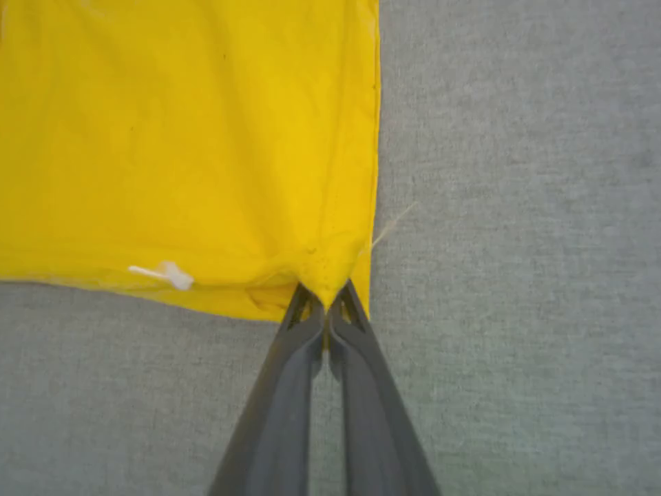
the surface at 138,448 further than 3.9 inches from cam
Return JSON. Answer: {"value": true}
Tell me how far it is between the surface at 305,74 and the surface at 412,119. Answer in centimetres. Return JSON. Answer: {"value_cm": 5.9}
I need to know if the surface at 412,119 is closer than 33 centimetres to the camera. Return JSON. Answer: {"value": true}
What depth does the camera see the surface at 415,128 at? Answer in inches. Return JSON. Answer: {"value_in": 5.7}
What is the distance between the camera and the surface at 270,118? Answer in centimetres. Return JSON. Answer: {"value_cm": 15.9}
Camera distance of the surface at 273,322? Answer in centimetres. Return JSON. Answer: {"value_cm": 13.3}
